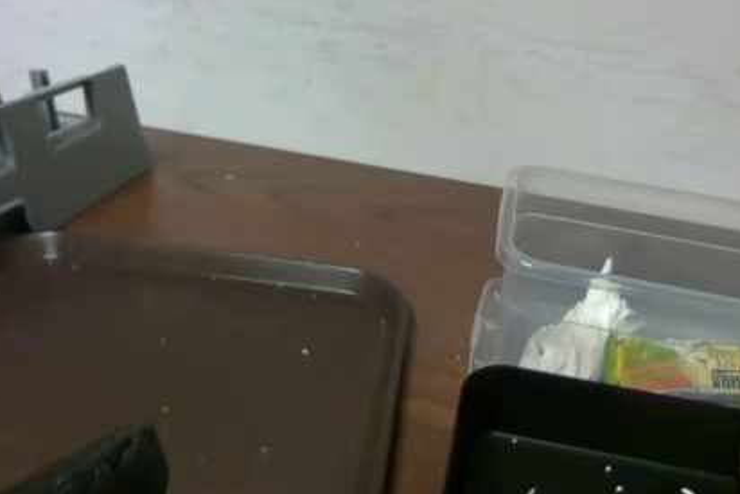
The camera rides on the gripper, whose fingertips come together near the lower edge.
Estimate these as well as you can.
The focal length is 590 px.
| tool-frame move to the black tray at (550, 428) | 59 mm right, then 145 mm down, then 177 mm forward |
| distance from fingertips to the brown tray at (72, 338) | 333 mm |
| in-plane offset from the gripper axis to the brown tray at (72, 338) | 220 mm left, then 117 mm down |
